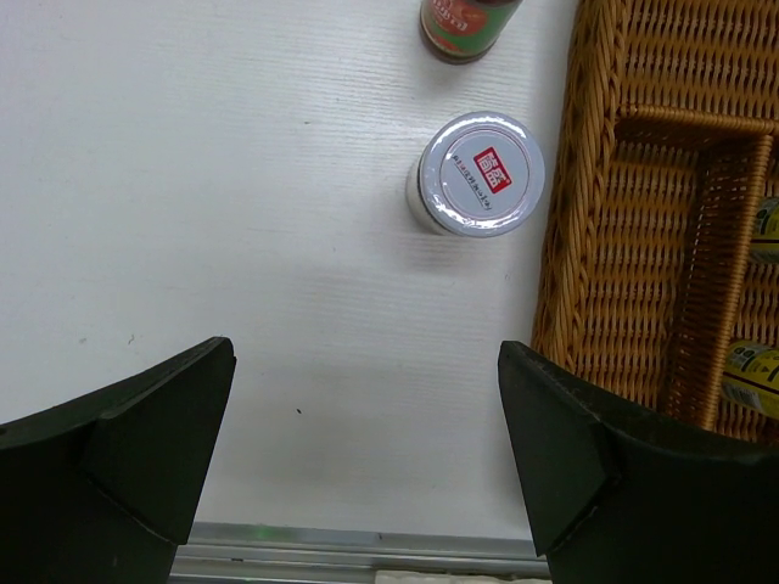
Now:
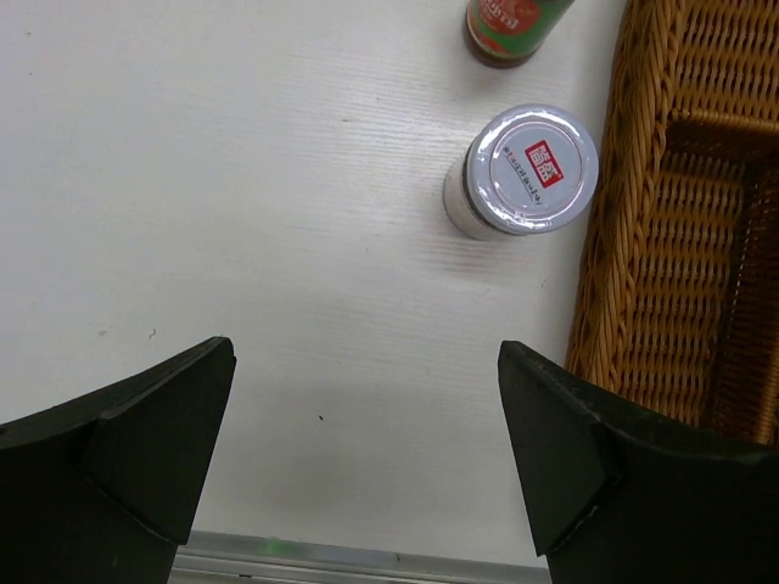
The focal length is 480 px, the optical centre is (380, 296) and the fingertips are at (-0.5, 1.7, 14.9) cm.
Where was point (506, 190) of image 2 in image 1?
[456, 196]
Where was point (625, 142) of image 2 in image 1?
[578, 137]
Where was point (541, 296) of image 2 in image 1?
[505, 287]
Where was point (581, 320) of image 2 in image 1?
[542, 309]
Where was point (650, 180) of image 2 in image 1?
[600, 176]
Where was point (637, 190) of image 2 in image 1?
[587, 187]
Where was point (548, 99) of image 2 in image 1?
[505, 93]
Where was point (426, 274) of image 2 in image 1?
[393, 269]
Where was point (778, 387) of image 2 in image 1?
[723, 367]
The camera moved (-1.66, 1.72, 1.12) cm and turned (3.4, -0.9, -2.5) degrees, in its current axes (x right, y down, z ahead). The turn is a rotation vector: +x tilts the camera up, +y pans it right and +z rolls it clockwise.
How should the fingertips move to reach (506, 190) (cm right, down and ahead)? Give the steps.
In image 1: (456, 196)
Lens distortion: small
Corrected for the turn = (456, 196) rotated by (-3.4, 0.9, 2.5) degrees = (467, 229)
Disparity in x = 467 - 506 = -39 px
Pixels from centre = 467 - 380 = 87 px
Depth = (focal length * move right - pixels from centre * move ahead) / disparity = (480 * (-1.66) - 87 * 1.12) / (-39) = (-796.8 - 97.44) / (-39) = -894.24 / (-39) = 22.9 cm
Right of the camera = (x - centre x) * depth / focal length = (506 - 380) * 22.9 / 480 = 6.0 cm
Down from the camera = (y - centre y) * depth / focal length = (190 - 296) * 22.9 / 480 = -5.1 cm
Offset = (right, down, depth) - fingertips = (6.0, -5.1, 22.9) - (-0.5, 1.7, 14.9) = (6.5, -6.8, 8.0) cm
Would closing now pinch that exact spot? no
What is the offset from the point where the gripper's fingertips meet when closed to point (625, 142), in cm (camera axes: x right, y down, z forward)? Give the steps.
In image 1: (578, 137)
Lens distortion: small
Corrected for the turn = (578, 137) rotated by (-3.4, 0.9, 2.5) degrees = (589, 176)
Disparity in x = 589 - 625 = -36 px
Pixels from centre = 589 - 380 = 209 px
Depth = (focal length * move right - pixels from centre * move ahead) / disparity = (480 * (-1.66) - 209 * 1.12) / (-36) = (-796.8 - 234.08) / (-36) = -1030.88 / (-36) = 28.6 cm
Right of the camera ~ 14.8 cm
Down from the camera ~ -9.3 cm
Offset = (right, down, depth) - fingertips = (14.8, -9.3, 28.6) - (-0.5, 1.7, 14.9) = (15.3, -11.0, 13.7) cm
Would closing now pinch that exact spot? no
